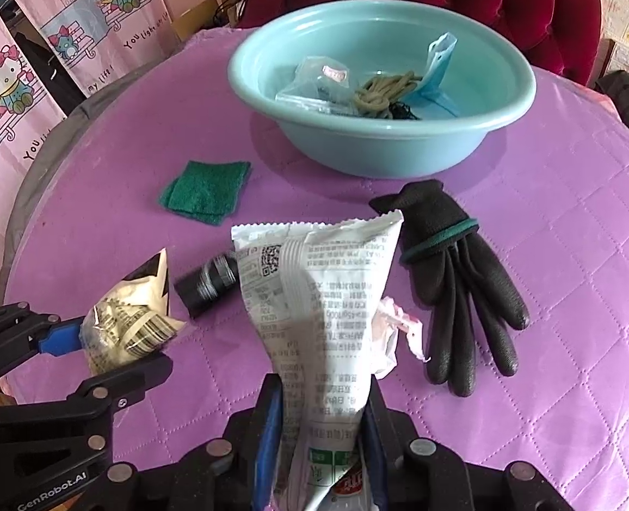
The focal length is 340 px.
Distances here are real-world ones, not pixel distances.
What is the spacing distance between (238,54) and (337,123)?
0.15 meters

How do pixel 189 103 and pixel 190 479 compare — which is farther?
pixel 189 103

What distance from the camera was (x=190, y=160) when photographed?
32.2cm

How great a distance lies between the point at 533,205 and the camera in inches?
10.01

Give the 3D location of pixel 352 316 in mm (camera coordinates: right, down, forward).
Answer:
(12, 19, 105)

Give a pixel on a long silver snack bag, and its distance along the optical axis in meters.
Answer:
(321,312), 0.107 meters

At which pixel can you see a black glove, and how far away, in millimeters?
(457, 279), 202 millimeters

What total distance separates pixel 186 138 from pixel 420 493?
0.40 m

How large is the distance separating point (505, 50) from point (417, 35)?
11.5cm

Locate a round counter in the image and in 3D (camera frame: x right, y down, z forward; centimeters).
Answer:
(599, 274), at (24.3, 0.7, 20.9)

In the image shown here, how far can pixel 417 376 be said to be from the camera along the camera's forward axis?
0.669ft

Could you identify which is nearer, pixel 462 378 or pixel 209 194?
pixel 462 378

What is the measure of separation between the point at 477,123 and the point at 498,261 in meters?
0.09

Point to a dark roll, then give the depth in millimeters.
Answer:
(207, 285), 231 millimeters

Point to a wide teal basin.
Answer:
(381, 143)

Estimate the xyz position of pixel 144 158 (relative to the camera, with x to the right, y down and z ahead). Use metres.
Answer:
(-0.202, -0.122, 0.354)

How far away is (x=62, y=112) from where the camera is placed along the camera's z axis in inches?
34.74

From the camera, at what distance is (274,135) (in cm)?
34.0

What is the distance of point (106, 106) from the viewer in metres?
0.44

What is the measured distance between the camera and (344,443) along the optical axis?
0.300ft

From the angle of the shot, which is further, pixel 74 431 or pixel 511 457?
pixel 511 457

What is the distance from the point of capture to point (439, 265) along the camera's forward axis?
0.21 metres
